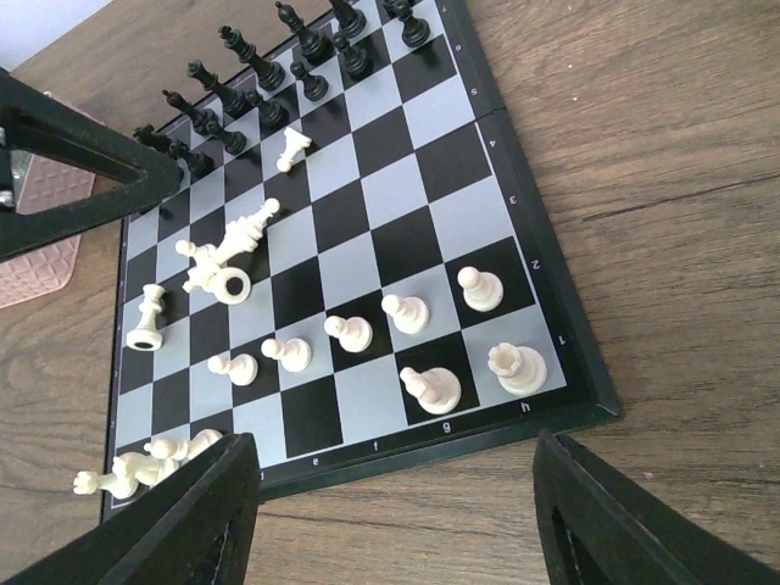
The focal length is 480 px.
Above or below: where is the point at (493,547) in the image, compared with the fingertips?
In the image, the point at (493,547) is below the fingertips.
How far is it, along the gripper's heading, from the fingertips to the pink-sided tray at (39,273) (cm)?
27 cm.
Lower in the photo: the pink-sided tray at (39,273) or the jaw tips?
In the photo, the jaw tips appear lower than the pink-sided tray at (39,273).
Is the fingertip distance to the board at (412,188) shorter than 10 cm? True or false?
false
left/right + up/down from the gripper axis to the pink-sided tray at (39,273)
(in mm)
The gripper should go 284 mm to the left and 74 mm down.
